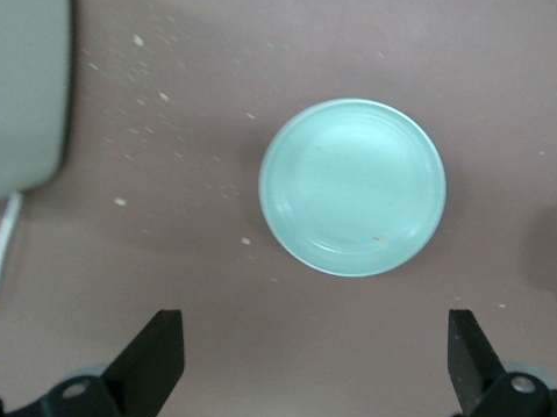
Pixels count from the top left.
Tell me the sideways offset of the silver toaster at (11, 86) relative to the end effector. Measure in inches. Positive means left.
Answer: +11.4
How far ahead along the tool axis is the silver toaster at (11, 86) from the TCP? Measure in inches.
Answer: 9.6
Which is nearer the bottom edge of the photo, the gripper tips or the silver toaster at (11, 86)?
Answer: the gripper tips
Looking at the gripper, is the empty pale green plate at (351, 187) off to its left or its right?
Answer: right
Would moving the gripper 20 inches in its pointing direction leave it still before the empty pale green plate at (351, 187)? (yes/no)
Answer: no
